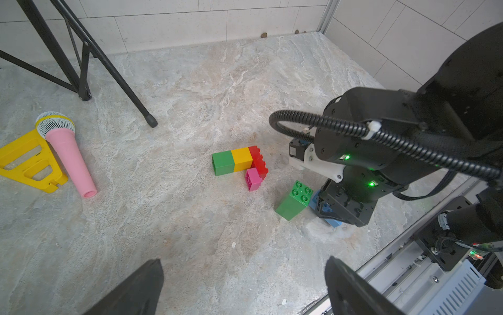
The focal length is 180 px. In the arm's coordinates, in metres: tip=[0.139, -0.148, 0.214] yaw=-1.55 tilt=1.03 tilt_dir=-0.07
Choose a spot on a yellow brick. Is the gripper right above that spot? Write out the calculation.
Yellow brick: pixel (241, 155)
Going straight down, the gripper lands at: (224, 276)
Error right in the picture ≈ 0.021 m
Error up in the picture ≈ 0.191 m
Picture right, in the arm's axes = (cos(yaw), sin(yaw)) = (cos(-1.55), sin(-1.55)) = (0.021, -1.000)
Picture up, in the arm's axes = (-sin(yaw), cos(yaw)) = (1.000, 0.021)
Move = error right × picture right + error up × picture up = 0.021 × (0.021, -1.000) + 0.191 × (1.000, 0.021) = (0.191, -0.017) m
Goal = tip + move = (0.139, -0.148) + (0.191, -0.017) = (0.330, -0.165) m
Distance to move = √(0.191² + (-0.017)²) = 0.192 m
Lined up (within 0.02 m)? 0.192 ≥ 0.02, so no
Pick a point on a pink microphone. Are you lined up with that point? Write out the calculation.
Pink microphone: pixel (55, 126)
Going straight down, the gripper lands at: (224, 276)
Error right in the picture ≈ -0.311 m
Error up in the picture ≈ 0.212 m
Picture right, in the arm's axes = (cos(yaw), sin(yaw)) = (cos(-1.55), sin(-1.55)) = (0.021, -1.000)
Picture up, in the arm's axes = (-sin(yaw), cos(yaw)) = (1.000, 0.021)
Move = error right × picture right + error up × picture up = -0.311 × (0.021, -1.000) + 0.212 × (1.000, 0.021) = (0.205, 0.315) m
Goal = tip + move = (0.139, -0.148) + (0.205, 0.315) = (0.344, 0.167) m
Distance to move = √(0.205² + 0.315²) = 0.376 m
Lined up (within 0.02 m)? 0.376 ≥ 0.02, so no
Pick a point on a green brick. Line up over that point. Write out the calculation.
Green brick: pixel (296, 201)
Going straight down, the gripper lands at: (224, 276)
Error right in the picture ≈ 0.102 m
Error up in the picture ≈ 0.091 m
Picture right, in the arm's axes = (cos(yaw), sin(yaw)) = (cos(-1.55), sin(-1.55)) = (0.021, -1.000)
Picture up, in the arm's axes = (-sin(yaw), cos(yaw)) = (1.000, 0.021)
Move = error right × picture right + error up × picture up = 0.102 × (0.021, -1.000) + 0.091 × (1.000, 0.021) = (0.093, -0.100) m
Goal = tip + move = (0.139, -0.148) + (0.093, -0.100) = (0.232, -0.248) m
Distance to move = √(0.093² + (-0.100)²) = 0.137 m
Already lined up (within 0.02 m)? 0.137 ≥ 0.02, so no
